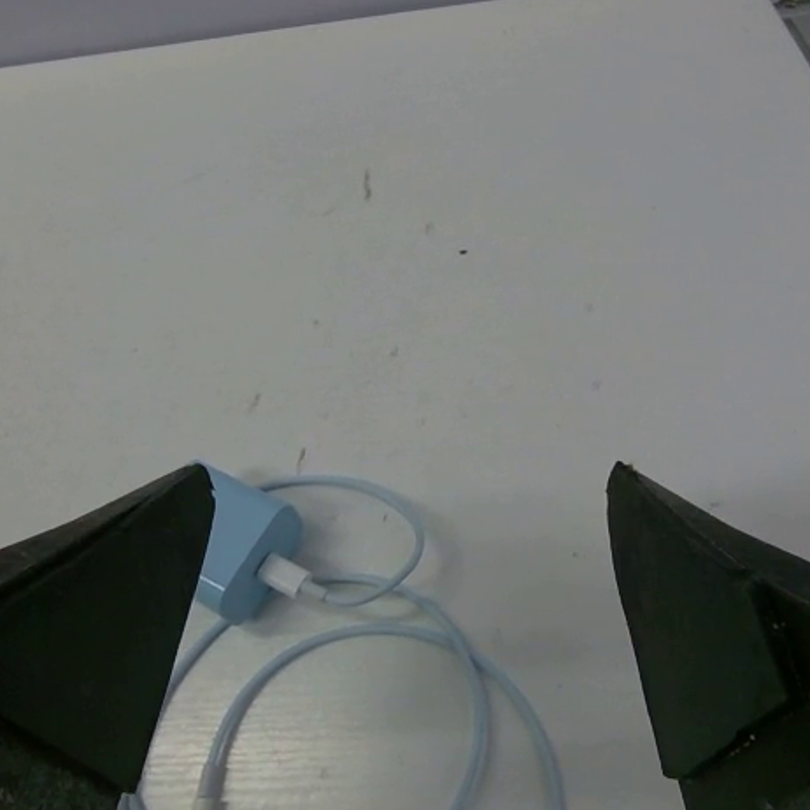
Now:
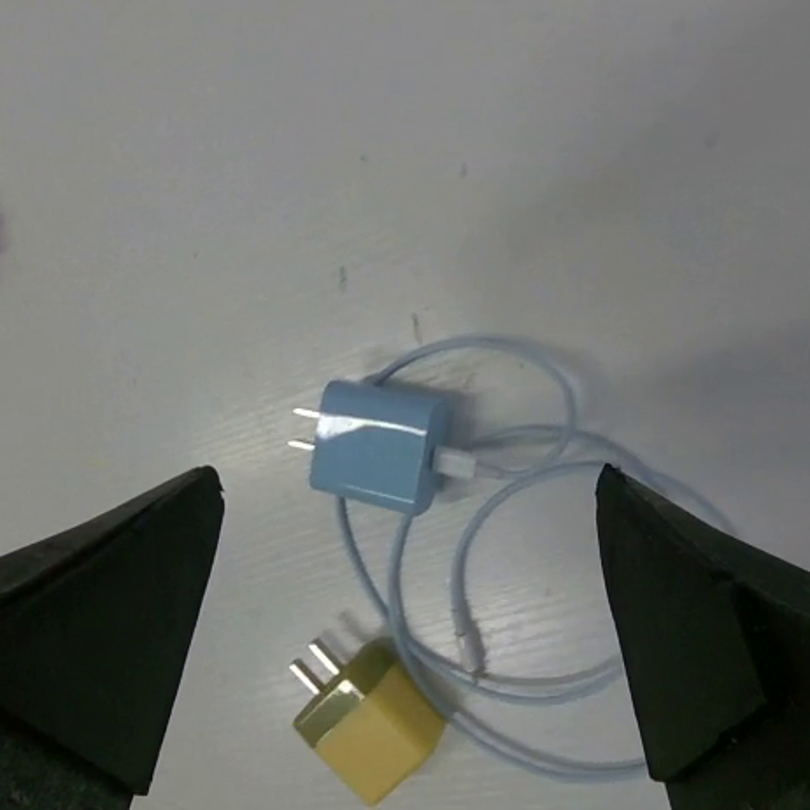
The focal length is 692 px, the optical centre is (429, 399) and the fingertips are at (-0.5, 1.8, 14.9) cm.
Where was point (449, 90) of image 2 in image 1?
[405, 298]
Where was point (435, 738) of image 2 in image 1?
out of view
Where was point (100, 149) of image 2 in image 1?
[105, 258]
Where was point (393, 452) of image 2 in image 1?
[228, 536]
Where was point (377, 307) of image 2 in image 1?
[274, 435]
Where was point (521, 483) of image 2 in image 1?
[342, 632]
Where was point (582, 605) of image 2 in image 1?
[357, 801]
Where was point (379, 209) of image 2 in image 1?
[312, 361]
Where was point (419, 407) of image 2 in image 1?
[274, 501]
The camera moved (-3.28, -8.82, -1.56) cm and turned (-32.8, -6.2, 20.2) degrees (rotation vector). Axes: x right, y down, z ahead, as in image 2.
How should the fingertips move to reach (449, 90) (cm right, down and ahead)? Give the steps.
Same point in image 1: (405, 298)
Lens distortion: small
Corrected for the turn = (405, 298) rotated by (32.8, 6.2, -20.2) degrees = (356, -187)
Shift in y = -187 - 90 = -277 px
Pixels from centre = -187 - 399 = -586 px
Depth = (focal length * move down - pixels from centre * move ahead) / shift = (692 * (-8.82) - (-586) * (-1.56)) / (-277) = (-6103.44 - 914.16) / (-277) = -7017.6 / (-277) = 25.3 cm
Right of the camera = (x - centre x) * depth / focal length = (449 - 429) * 25.3 / 692 = 0.7 cm
Down from the camera = (y - centre y) * depth / focal length = (90 - 399) * 25.3 / 692 = -11.3 cm
From the fingertips = (right, down, depth) - fingertips = (0.7, -11.3, 25.3) - (-0.5, 1.8, 14.9) = (1.2, -13.1, 10.4) cm
If I closed now, would that point be between the fingertips? no
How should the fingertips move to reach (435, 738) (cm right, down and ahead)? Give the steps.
Same point in image 1: out of view, so can't triangulate
Estimated depth ~ 25.6 cm
Right of the camera ~ 0.2 cm
Down from the camera ~ 12.7 cm
From the fingertips = (right, down, depth) - fingertips = (0.2, 12.7, 25.6) - (-0.5, 1.8, 14.9) = (0.7, 10.9, 10.7) cm
If I closed now, would that point be between the fingertips? no
